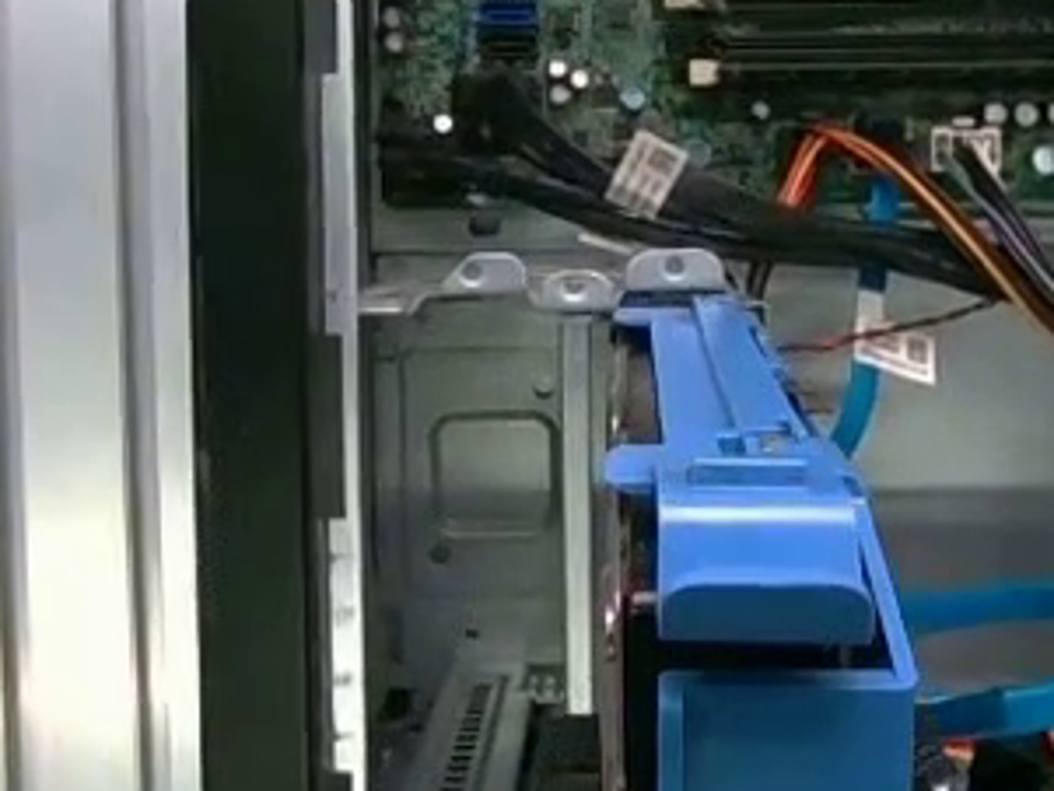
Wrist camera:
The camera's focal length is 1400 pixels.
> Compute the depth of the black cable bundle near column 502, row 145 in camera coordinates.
approx. 35.1 cm
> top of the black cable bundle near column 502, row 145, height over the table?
approx. 8.5 cm
